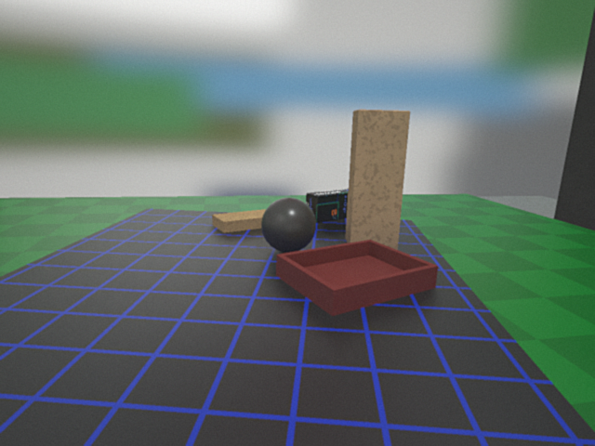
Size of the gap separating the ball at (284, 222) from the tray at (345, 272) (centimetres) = 2.0
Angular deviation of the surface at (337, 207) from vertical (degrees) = 0
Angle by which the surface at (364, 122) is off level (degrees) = 90
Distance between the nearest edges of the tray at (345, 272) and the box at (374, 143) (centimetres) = 1.9
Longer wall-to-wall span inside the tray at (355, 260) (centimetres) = 7.3
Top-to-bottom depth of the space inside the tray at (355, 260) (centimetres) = 1.1
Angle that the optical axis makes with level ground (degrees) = 14
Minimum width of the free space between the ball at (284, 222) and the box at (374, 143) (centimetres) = 2.9
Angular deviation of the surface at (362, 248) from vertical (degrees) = 0
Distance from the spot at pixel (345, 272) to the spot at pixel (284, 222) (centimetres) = 5.8
